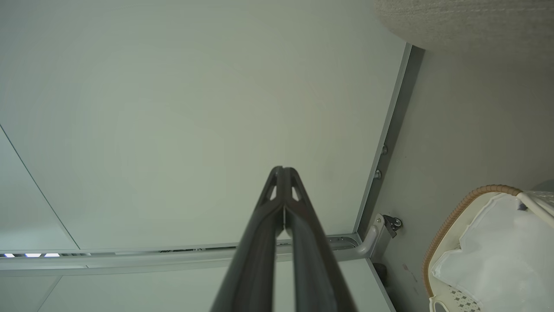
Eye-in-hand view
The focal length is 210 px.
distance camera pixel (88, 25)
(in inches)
19.1in

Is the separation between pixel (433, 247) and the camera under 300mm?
no

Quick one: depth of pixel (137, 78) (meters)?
0.554m

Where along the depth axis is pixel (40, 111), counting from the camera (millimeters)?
559mm

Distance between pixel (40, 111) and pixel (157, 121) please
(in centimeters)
32.0cm

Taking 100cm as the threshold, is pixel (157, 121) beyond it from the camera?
no

